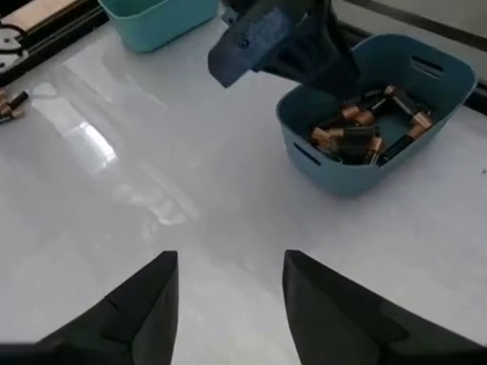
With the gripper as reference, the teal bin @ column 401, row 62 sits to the right.
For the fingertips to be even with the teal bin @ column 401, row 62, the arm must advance 28.4 centimeters.
